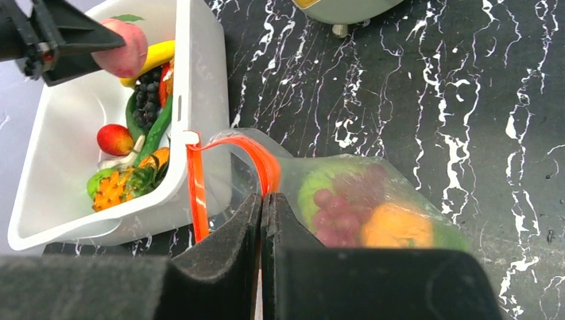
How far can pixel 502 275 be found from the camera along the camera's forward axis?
318mm

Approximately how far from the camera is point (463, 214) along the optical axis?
1.152ft

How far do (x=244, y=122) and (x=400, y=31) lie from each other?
0.26 meters

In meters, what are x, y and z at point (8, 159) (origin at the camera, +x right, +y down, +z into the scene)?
(-0.515, -0.001, 0.640)

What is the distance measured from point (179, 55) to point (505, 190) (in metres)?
0.40

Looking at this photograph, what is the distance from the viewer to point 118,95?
693mm

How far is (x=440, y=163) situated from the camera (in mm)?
381

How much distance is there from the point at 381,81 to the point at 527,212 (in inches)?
8.83

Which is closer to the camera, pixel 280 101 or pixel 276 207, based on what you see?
pixel 276 207

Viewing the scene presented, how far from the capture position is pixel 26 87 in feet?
2.15

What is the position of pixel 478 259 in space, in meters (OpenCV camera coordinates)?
(0.190, 0.096, 0.331)

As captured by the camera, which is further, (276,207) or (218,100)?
(218,100)

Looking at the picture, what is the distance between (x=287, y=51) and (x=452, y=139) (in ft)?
0.96

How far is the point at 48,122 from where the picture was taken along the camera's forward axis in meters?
0.56

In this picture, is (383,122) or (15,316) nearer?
(15,316)

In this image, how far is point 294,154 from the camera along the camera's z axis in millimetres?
475

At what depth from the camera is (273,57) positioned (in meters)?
0.56
